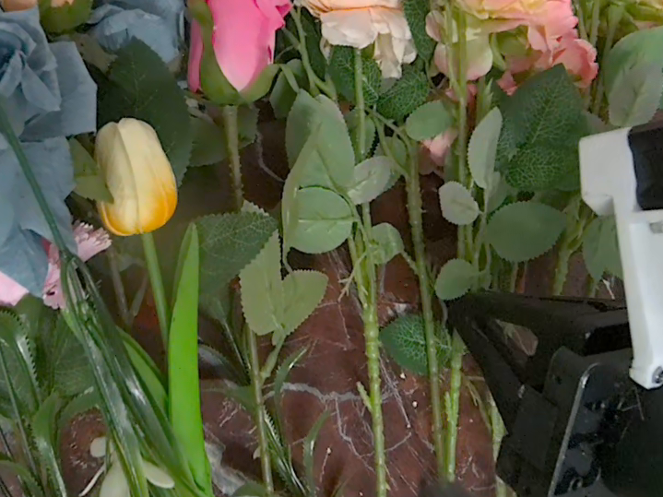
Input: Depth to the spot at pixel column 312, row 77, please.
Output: 33 cm
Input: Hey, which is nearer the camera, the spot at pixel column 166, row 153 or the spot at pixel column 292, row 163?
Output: The spot at pixel column 166, row 153
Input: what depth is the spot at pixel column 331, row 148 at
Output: 33 cm
